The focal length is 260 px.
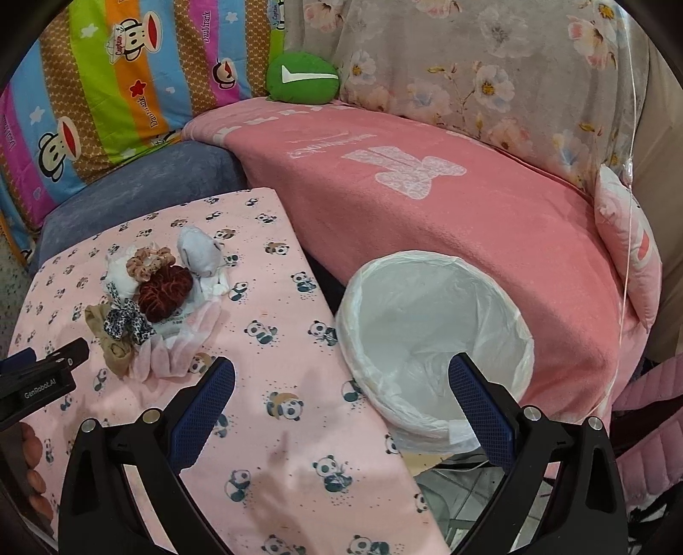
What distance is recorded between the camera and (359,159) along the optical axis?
50.6cm

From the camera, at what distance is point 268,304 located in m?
0.303

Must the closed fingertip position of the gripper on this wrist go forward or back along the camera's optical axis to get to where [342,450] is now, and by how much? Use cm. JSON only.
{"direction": "forward", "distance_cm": 7.0}

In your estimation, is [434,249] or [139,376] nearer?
[139,376]

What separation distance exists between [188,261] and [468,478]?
1.085m

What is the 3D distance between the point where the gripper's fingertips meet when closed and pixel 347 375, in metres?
0.131

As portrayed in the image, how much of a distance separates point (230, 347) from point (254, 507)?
16.6 centimetres

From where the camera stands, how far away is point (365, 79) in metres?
0.872

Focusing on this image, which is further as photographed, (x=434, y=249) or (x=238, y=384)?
(x=434, y=249)

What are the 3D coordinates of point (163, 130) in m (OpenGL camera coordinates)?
(-0.699, 0.611, -0.714)

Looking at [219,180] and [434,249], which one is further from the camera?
[219,180]

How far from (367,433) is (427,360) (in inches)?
12.21

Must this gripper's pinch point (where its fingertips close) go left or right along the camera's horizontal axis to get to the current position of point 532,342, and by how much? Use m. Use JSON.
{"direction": "right", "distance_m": 0.236}

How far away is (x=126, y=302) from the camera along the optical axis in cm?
23.9

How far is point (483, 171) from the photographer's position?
56.4 centimetres

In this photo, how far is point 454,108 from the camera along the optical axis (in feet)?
2.454

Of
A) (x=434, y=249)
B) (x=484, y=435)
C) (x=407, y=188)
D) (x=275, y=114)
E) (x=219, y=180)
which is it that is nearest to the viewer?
(x=484, y=435)

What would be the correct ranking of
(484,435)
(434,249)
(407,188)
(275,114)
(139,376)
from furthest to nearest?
(275,114) > (407,188) > (434,249) > (139,376) > (484,435)

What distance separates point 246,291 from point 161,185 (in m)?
0.541

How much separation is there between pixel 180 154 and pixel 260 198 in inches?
20.83

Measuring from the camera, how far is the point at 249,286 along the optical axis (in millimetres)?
320

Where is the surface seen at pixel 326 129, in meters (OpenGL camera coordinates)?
(-0.049, 0.455, -0.668)

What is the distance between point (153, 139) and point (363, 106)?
92.2 cm

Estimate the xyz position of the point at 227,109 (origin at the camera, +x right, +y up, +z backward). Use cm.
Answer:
(-47.8, 73.7, -83.3)

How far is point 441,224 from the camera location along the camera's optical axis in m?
0.382

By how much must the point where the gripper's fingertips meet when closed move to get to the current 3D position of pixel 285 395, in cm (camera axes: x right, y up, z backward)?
(-5.5, -6.6, -10.2)

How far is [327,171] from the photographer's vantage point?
47.7cm
